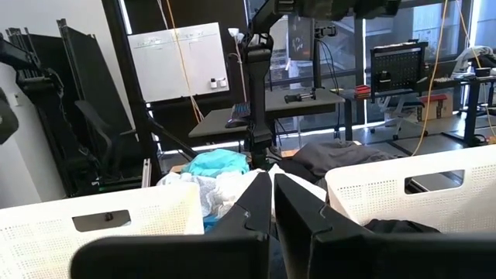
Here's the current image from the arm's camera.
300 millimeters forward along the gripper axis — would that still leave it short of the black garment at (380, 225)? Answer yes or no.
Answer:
No.
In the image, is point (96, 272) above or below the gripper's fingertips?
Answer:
Below.
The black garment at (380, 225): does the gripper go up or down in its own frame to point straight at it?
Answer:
Down.
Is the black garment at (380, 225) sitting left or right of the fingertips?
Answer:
right
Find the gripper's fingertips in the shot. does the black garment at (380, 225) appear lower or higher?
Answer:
Lower.
